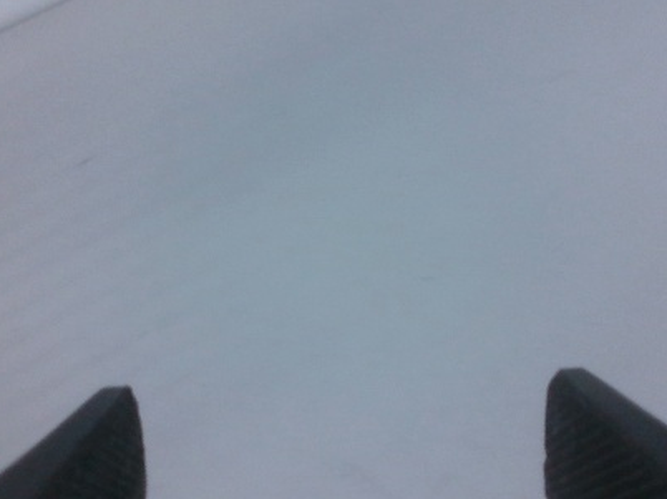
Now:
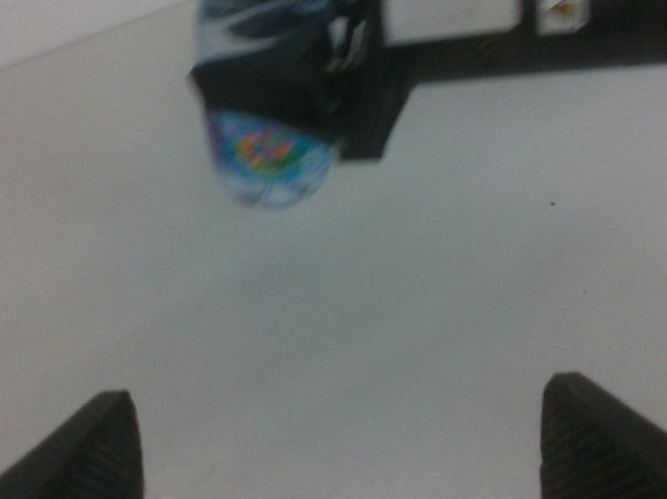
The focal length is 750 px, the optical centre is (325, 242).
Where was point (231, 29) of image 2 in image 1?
moved
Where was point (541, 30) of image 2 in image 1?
moved
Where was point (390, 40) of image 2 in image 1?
moved
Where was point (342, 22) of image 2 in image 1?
moved
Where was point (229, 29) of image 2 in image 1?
moved
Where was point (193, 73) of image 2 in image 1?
moved
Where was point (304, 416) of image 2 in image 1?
hidden
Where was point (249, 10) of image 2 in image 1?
moved
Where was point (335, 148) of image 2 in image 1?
moved
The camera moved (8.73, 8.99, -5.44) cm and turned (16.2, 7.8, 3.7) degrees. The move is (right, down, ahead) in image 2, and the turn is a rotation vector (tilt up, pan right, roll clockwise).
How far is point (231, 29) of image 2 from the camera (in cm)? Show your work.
Match in image 1: it moved, so can't triangulate
Estimated depth ≈ 31.2 cm
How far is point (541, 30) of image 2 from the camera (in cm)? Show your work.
Match in image 1: it moved, so can't triangulate
Estimated depth ≈ 28.0 cm
